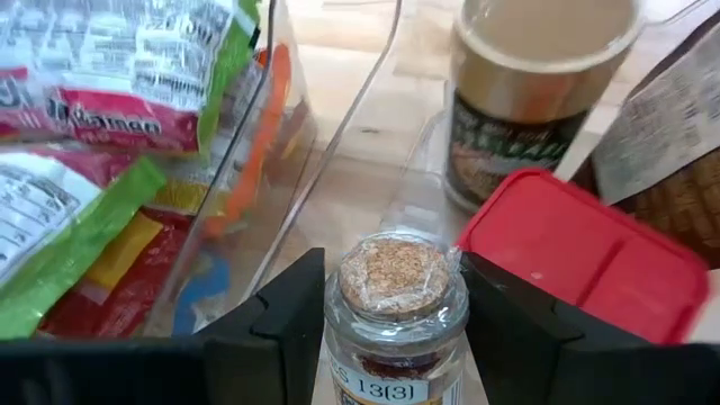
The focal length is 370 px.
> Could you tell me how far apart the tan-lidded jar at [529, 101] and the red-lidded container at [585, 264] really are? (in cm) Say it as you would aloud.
five centimetres
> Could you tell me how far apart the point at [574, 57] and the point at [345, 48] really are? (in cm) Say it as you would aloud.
twenty-two centimetres
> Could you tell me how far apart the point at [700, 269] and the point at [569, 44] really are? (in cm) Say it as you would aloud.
eight centimetres
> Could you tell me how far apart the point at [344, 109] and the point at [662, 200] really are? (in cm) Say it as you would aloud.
nineteen centimetres
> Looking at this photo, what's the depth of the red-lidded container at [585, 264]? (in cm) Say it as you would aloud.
eleven centimetres
